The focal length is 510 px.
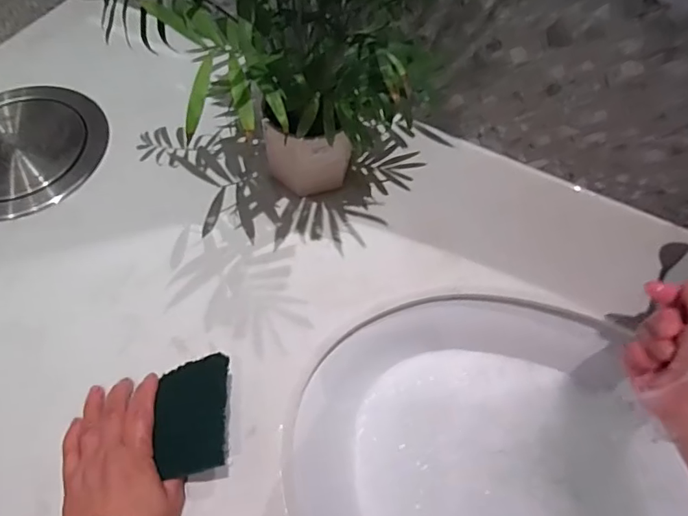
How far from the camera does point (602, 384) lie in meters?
0.58

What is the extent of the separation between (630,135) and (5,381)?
0.64 meters

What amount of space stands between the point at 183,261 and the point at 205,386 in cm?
17.6

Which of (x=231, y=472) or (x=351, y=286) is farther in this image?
(x=351, y=286)

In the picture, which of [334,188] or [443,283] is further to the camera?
[334,188]

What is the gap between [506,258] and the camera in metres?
0.57

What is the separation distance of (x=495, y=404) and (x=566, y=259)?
0.562ft

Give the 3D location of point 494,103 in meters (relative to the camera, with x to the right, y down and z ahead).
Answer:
(0.162, -0.169, 0.595)

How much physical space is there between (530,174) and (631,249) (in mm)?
131

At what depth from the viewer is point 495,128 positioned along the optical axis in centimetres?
61.6

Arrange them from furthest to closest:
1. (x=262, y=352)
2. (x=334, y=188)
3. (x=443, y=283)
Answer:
(x=334, y=188)
(x=443, y=283)
(x=262, y=352)

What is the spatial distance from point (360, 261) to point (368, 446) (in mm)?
190

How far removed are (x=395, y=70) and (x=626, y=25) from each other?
8.34 inches

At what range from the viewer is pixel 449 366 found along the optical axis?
1.903 feet

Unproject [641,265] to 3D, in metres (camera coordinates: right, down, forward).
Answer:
(0.304, 0.009, 0.571)

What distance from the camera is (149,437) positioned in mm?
396

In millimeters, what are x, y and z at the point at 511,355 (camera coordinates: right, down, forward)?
(182, 110, 592)

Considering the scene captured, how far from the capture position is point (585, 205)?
604 mm

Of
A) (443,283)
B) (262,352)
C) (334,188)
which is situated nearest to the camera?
(262,352)

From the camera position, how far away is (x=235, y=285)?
1.725 ft

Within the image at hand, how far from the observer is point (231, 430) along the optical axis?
44.4 cm

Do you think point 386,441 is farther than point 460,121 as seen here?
No

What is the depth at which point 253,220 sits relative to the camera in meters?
0.57
